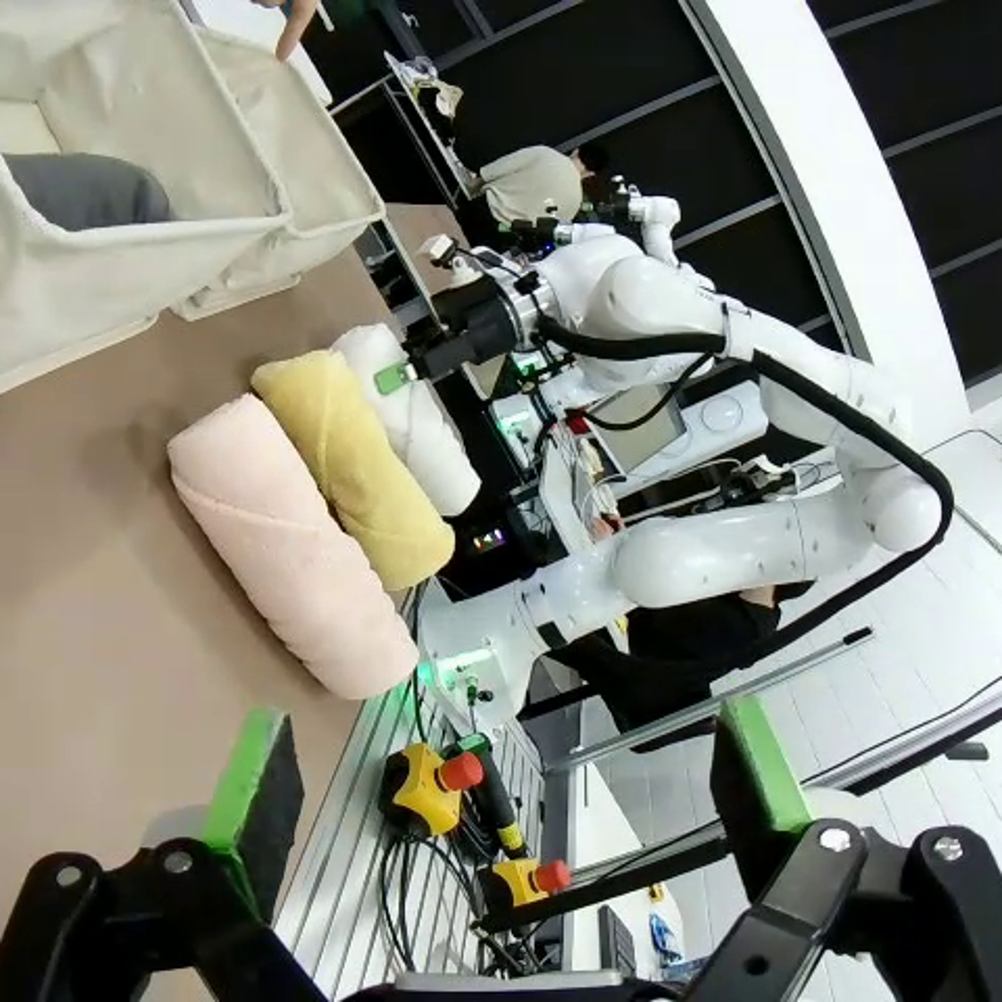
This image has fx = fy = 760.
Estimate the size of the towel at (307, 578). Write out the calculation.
True span ≈ 21.2 cm
Edge pixels: (201, 419), (383, 692)
Span in the image = √((383 - 201)² + (692 - 419)²) = 328 px
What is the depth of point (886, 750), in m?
0.648
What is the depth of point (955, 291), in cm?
398.2
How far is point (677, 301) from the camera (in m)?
0.727
